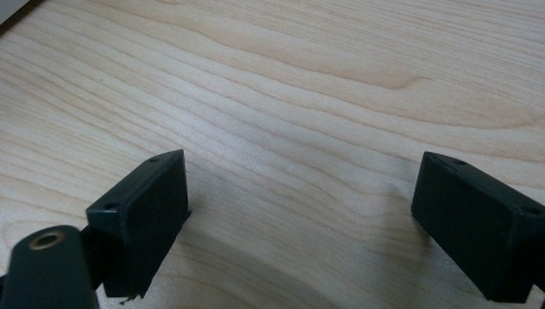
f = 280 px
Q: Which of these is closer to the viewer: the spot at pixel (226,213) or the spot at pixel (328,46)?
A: That would be the spot at pixel (226,213).
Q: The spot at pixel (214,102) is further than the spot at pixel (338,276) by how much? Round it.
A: Just about 3 centimetres.
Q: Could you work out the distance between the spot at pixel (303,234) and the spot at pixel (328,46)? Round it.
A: roughly 9 centimetres
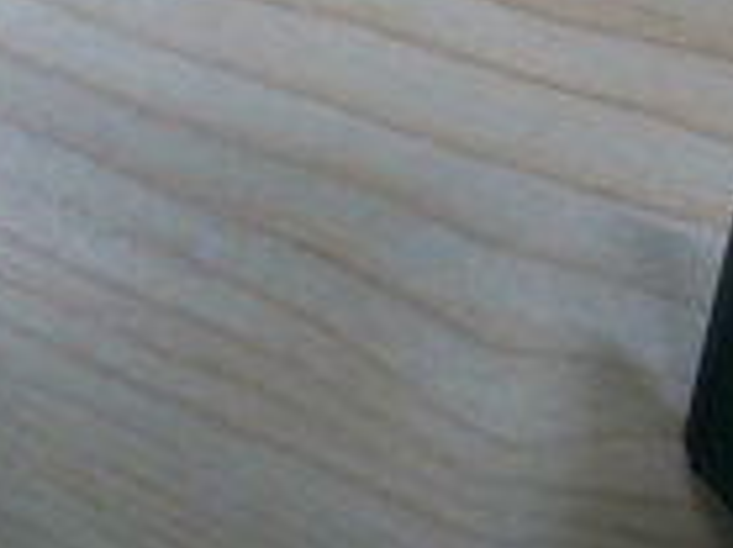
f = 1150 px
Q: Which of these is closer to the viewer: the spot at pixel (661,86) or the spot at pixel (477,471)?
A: That would be the spot at pixel (477,471).
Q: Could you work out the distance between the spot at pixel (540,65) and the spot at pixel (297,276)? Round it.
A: roughly 4 centimetres
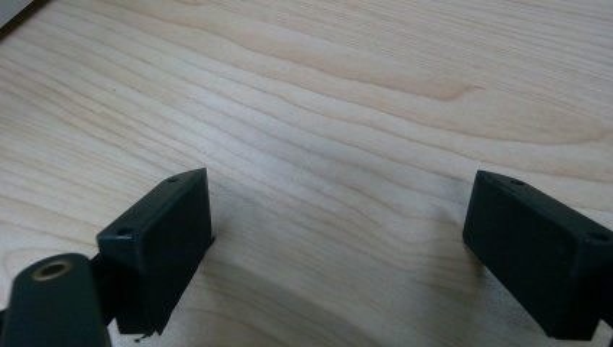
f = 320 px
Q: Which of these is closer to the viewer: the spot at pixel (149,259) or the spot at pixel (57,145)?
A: That would be the spot at pixel (149,259).
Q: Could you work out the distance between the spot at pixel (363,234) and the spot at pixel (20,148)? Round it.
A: roughly 13 centimetres
